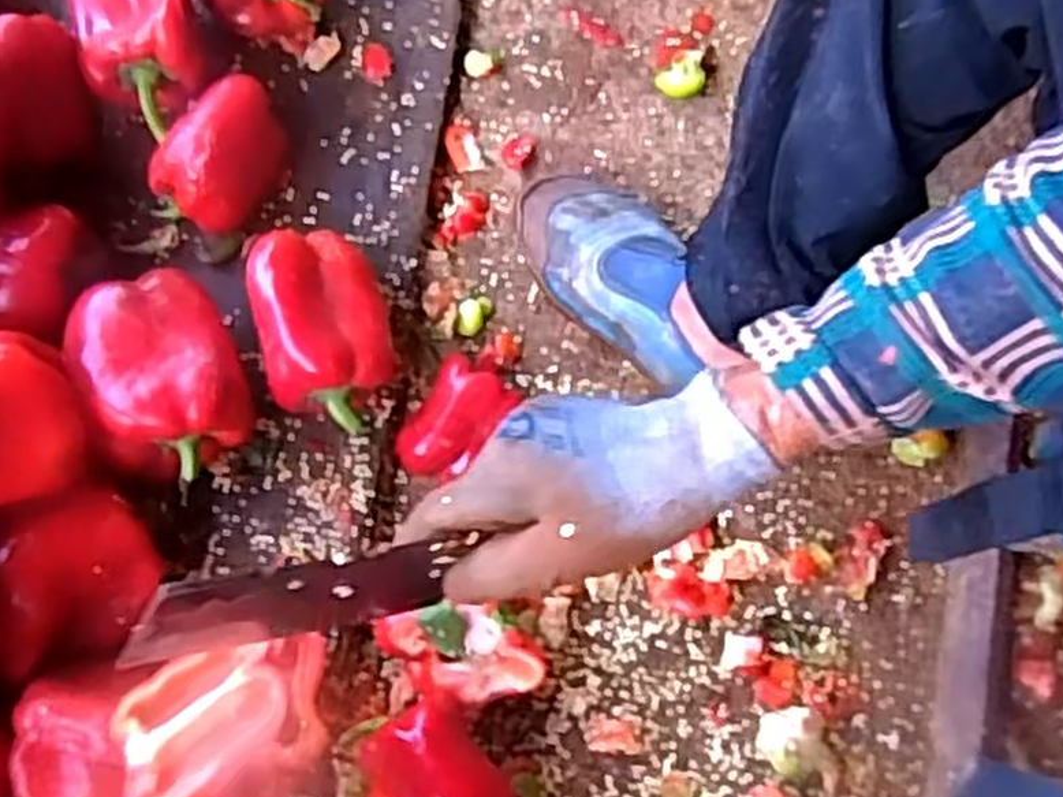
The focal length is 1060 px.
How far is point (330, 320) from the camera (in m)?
0.619
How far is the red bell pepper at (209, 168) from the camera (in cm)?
68.6
